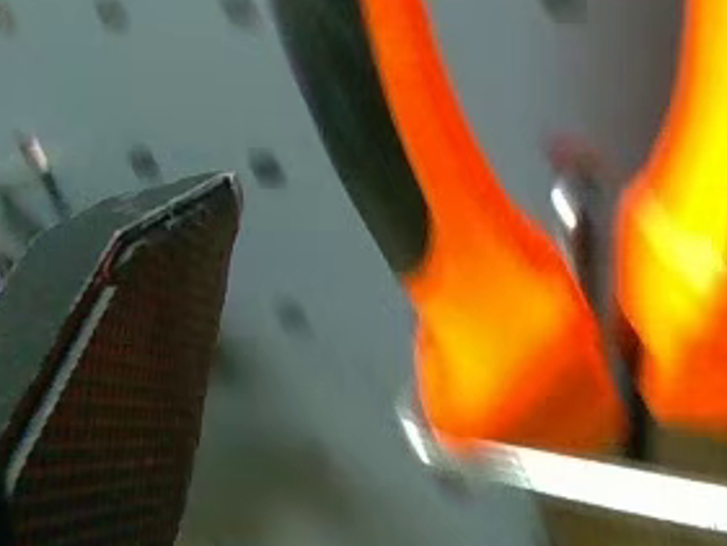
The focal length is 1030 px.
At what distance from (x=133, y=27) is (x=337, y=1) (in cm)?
10.0

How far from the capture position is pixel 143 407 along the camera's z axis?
0.081 metres

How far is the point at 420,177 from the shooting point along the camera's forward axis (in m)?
0.101

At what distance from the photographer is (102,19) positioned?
184 millimetres

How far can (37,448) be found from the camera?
0.220 feet

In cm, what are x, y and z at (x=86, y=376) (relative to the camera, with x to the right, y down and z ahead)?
(-1.8, 0.7, 7.2)

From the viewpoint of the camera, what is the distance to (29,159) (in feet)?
0.677

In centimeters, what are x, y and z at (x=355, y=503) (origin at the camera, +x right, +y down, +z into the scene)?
(-0.1, 4.4, 20.4)

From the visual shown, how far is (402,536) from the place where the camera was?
0.202 metres

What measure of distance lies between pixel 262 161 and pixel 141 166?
0.028 metres

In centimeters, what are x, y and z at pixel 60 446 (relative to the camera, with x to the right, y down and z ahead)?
(-1.9, 1.1, 6.9)

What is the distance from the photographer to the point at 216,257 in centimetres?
9.6

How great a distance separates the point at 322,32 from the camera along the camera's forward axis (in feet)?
0.304

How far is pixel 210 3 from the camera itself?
0.170m

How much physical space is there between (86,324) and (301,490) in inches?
5.58

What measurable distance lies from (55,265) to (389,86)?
0.111 feet
